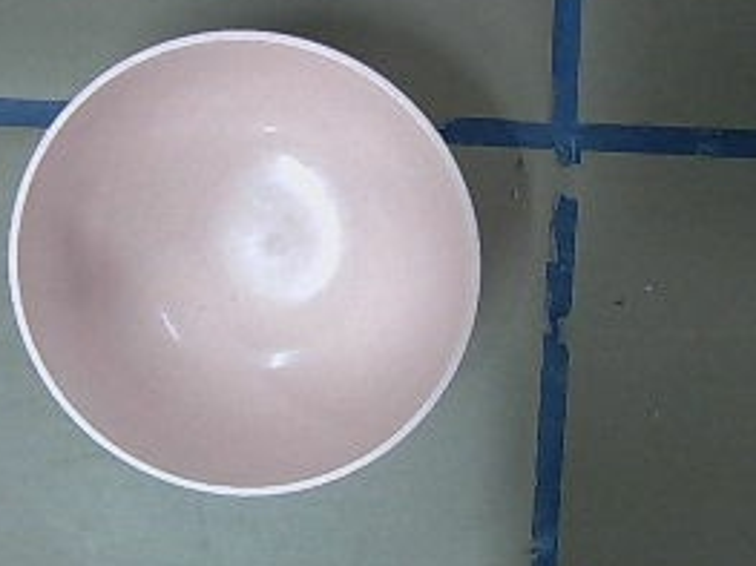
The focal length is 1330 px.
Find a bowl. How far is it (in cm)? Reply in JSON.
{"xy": [245, 237], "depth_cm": 48.4}
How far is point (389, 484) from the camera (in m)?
0.50
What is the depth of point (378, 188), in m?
0.47
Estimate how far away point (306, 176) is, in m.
0.48
